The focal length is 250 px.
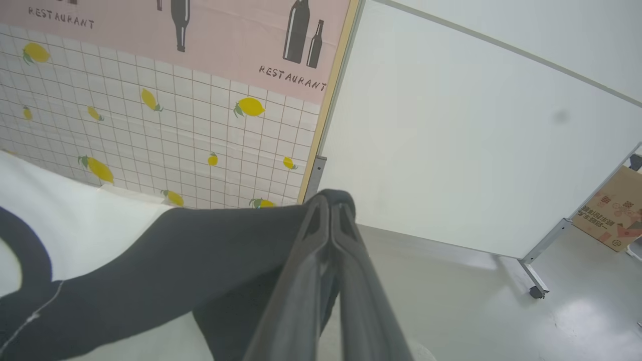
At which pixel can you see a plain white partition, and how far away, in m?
(451, 151), 0.838 m

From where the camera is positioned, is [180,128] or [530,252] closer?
[180,128]

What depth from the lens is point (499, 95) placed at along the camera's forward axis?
72.9 cm

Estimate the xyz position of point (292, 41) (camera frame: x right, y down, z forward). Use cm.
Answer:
(-6.0, -31.0, 54.2)

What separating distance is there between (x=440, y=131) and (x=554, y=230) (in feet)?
2.375

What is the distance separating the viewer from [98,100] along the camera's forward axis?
640 mm

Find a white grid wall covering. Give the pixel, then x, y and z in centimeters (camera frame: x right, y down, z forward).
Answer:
(166, 135), at (-43.3, -12.8, 68.8)

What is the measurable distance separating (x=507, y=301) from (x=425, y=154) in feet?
2.462

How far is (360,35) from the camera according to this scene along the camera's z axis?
2.168 ft

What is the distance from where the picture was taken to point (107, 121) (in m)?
0.673

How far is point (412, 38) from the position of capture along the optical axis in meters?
0.661

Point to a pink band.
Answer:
[225,35]

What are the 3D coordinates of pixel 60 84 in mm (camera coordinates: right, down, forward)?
(-691, -258, 619)

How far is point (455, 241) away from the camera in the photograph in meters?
1.072

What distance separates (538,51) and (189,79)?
944mm

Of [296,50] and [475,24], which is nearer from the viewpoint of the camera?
[296,50]

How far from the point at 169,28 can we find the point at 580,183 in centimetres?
139.8

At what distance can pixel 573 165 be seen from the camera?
0.838 meters

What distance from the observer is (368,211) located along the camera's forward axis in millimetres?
1006

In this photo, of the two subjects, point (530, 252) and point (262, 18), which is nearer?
point (262, 18)
